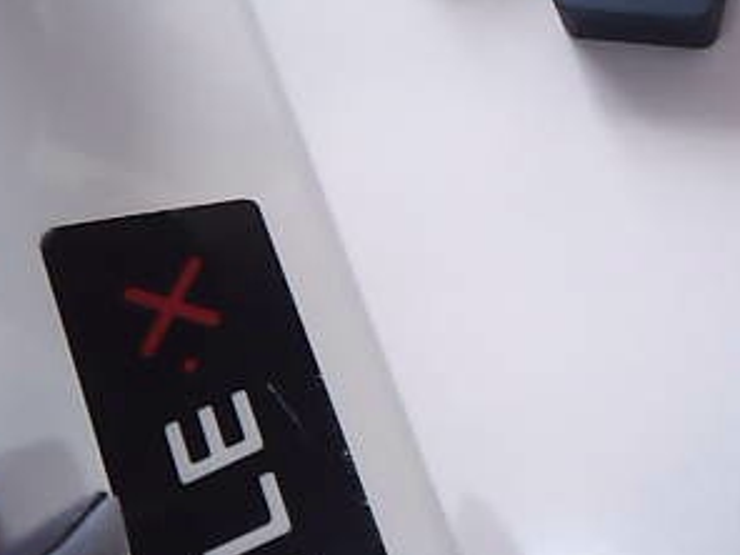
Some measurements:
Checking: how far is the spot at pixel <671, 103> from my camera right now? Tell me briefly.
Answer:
Approximately 22.8 centimetres.
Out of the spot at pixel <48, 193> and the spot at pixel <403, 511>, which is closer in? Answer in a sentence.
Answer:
The spot at pixel <403, 511> is closer to the camera.
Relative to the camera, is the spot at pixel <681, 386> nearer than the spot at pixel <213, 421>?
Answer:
Yes
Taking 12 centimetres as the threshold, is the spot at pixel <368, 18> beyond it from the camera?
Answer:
Yes
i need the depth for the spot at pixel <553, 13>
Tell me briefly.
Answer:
Roughly 24.1 centimetres from the viewpoint.
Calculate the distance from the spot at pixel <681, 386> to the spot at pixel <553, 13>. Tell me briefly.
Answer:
About 8.4 centimetres apart.
